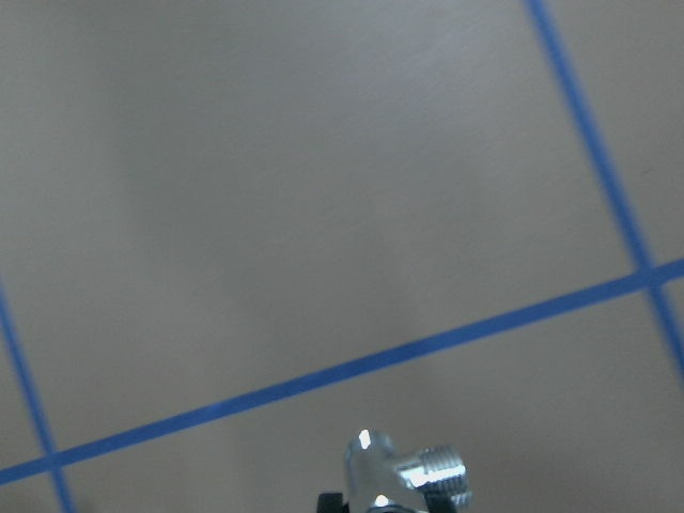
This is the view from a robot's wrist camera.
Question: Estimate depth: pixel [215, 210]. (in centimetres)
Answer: 32.1

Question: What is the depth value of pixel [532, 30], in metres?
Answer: 0.290

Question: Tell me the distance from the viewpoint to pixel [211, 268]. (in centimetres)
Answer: 32.1

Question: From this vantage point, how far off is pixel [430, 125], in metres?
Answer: 0.300

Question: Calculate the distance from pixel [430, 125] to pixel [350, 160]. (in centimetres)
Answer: 5.3

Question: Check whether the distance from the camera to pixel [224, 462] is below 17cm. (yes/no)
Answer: No.

